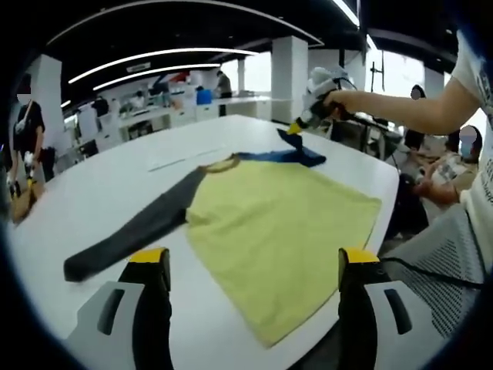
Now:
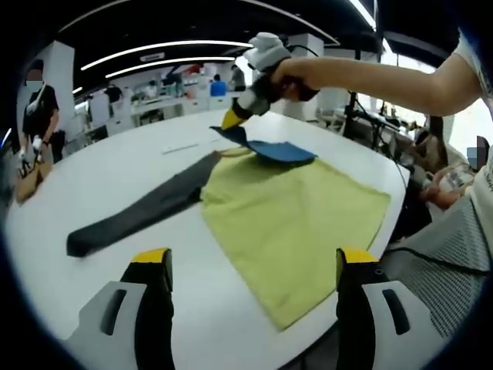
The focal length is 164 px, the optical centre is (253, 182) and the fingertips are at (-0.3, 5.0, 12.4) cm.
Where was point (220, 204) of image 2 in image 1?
[206, 224]
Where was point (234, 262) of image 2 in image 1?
[221, 283]
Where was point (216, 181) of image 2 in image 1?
[201, 200]
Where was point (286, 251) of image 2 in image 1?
[273, 269]
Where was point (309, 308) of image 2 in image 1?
[296, 325]
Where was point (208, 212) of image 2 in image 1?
[193, 234]
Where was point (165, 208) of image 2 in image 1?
[151, 231]
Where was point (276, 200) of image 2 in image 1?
[263, 214]
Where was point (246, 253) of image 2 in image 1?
[233, 273]
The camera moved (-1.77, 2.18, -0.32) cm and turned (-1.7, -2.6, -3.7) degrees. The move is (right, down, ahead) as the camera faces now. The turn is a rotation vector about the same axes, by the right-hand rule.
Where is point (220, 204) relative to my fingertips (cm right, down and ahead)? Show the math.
In image 1: (206, 224)
Lens distortion: too large to triangulate
Depth ~ 28.5 cm
Right of the camera ~ -5.8 cm
Down from the camera ~ 4.0 cm
Offset = (right, down, depth) - fingertips = (-5.8, 4.0, 28.5) - (-0.3, 5.0, 12.4) = (-5.5, -1.0, 16.1) cm
Between the fingers? no
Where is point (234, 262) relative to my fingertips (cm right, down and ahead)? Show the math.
In image 1: (221, 283)
Lens distortion: too large to triangulate
Depth ~ 19.6 cm
Right of the camera ~ -2.5 cm
Down from the camera ~ 10.5 cm
Offset = (right, down, depth) - fingertips = (-2.5, 10.5, 19.6) - (-0.3, 5.0, 12.4) = (-2.2, 5.5, 7.2) cm
Between the fingers? no
